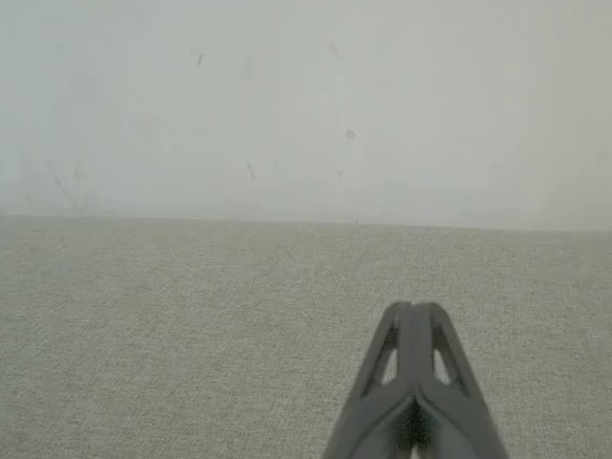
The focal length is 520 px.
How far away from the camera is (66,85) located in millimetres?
650

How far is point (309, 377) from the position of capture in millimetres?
295

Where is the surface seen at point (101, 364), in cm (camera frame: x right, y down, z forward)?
(-11.9, 8.0, 33.2)

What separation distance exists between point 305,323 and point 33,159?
1.747 ft

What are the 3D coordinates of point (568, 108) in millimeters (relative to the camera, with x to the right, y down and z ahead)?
(260, -123, 479)

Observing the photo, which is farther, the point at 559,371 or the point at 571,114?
the point at 571,114

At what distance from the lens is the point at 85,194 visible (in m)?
0.73

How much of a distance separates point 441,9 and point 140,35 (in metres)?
0.31

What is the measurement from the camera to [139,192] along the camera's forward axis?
2.303ft

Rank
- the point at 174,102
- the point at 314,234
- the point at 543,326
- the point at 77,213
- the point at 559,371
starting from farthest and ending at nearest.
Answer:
1. the point at 77,213
2. the point at 174,102
3. the point at 314,234
4. the point at 543,326
5. the point at 559,371

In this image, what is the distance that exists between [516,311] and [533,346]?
34mm

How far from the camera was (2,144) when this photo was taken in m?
0.73

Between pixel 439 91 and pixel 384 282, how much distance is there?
9.47 inches

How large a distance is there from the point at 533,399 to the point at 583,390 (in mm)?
30

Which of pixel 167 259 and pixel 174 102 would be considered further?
pixel 174 102

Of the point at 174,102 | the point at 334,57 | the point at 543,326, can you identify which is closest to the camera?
the point at 543,326

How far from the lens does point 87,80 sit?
63.8cm

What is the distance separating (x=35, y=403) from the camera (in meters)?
0.31

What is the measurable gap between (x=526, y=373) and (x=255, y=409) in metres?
0.15

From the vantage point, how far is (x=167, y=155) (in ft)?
2.16

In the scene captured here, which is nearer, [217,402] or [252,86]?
[217,402]

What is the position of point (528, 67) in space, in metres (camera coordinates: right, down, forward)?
(0.213, -0.158, 0.472)

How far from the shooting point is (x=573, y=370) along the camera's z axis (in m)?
0.27
